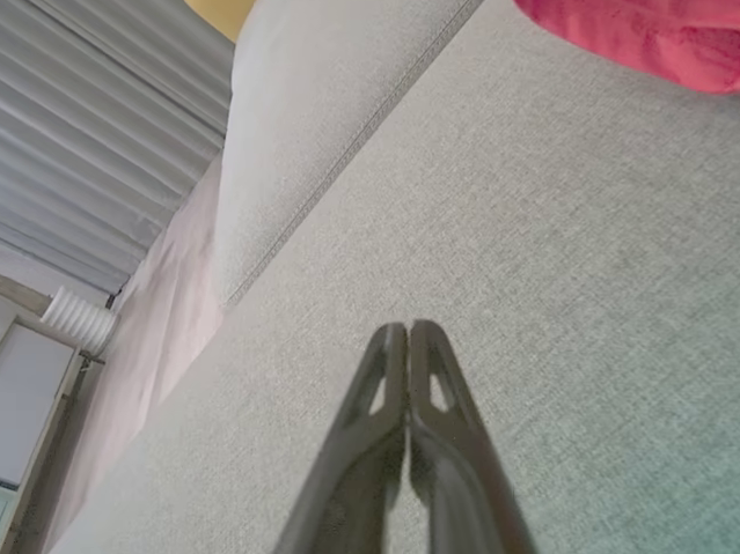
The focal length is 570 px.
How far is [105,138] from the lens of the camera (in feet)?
11.655

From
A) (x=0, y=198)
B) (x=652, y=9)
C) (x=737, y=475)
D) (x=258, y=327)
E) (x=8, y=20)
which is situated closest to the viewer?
(x=737, y=475)

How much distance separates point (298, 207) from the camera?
0.612 metres

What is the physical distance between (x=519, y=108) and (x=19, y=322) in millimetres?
3206

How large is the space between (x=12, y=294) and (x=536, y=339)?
3675 mm

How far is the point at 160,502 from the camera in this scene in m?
0.338

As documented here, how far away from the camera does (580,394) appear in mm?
154

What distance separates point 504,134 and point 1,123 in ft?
12.965

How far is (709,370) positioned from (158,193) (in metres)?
3.929

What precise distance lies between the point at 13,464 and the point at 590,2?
2.693m

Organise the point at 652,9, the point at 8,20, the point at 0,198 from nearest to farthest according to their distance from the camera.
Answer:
the point at 652,9
the point at 8,20
the point at 0,198

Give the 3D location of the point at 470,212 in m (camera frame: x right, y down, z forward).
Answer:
(0.042, -0.027, 0.236)

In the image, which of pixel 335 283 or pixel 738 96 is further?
pixel 335 283

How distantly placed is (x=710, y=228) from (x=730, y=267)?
14 mm

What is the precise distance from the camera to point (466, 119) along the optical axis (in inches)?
11.29

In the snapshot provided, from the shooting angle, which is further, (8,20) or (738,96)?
(8,20)

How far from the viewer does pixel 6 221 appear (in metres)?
3.714

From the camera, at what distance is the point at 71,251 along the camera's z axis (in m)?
3.858

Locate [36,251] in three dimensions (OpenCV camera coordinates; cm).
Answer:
(-215.7, -16.3, 382.6)

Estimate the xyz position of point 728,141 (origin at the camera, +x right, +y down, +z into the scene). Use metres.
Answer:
(0.102, -0.039, 0.157)

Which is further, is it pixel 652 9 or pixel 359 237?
pixel 359 237

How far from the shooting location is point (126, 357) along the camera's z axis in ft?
8.718

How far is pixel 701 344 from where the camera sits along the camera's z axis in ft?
0.445
